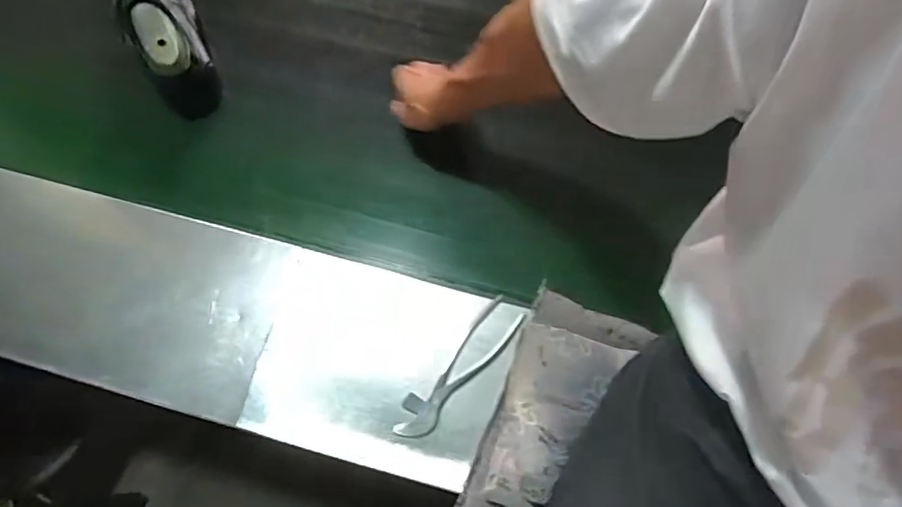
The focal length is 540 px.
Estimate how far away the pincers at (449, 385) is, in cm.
62.4
